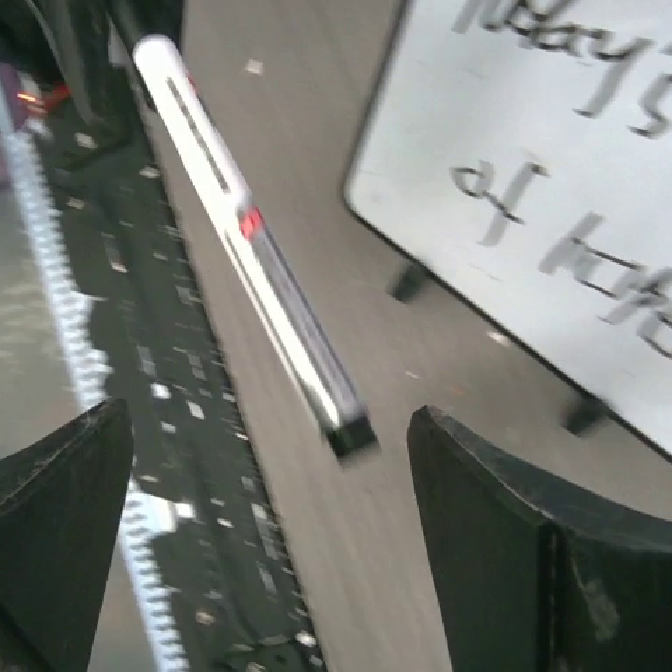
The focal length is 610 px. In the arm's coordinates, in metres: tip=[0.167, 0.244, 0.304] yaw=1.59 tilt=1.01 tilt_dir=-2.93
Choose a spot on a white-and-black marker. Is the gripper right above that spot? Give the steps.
White-and-black marker: pixel (261, 266)
Spot straight below the gripper: (396, 412)
Error right in the image ≈ 0.008 m (measured in the arm's xy plane; from this camera angle, the point appears left of the landing spot)
Error up in the image ≈ 0.030 m
Image right, in the arm's axes = (cos(yaw), sin(yaw)) = (cos(1.59), sin(1.59)) = (-0.019, 1.000)
Image up, in the arm's axes = (-sin(yaw), cos(yaw)) = (-1.000, -0.019)
Move = error right × image right + error up × image up = 0.008 × (-0.019, 1.000) + 0.030 × (-1.000, -0.019) = (-0.030, 0.007) m
New position = tip + move = (0.167, 0.244) + (-0.030, 0.007) = (0.137, 0.251) m
Distance to move = √((-0.030)² + 0.007²) = 0.031 m
Lined up (within 0.02 m)? 0.031 ≥ 0.02, so no
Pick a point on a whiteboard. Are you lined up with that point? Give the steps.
Whiteboard: pixel (616, 167)
Spot straight below the gripper: (396, 412)
Error right in the image ≈ 0.119 m
Error up in the image ≈ 0.116 m
Image right, in the arm's axes = (cos(yaw), sin(yaw)) = (cos(1.59), sin(1.59)) = (-0.019, 1.000)
Image up, in the arm's axes = (-sin(yaw), cos(yaw)) = (-1.000, -0.019)
Move = error right × image right + error up × image up = 0.119 × (-0.019, 1.000) + 0.116 × (-1.000, -0.019) = (-0.118, 0.117) m
New position = tip + move = (0.167, 0.244) + (-0.118, 0.117) = (0.049, 0.361) m
Distance to move = √((-0.118)² + 0.117²) = 0.166 m
Lined up (within 0.02 m)? 0.166 ≥ 0.02, so no
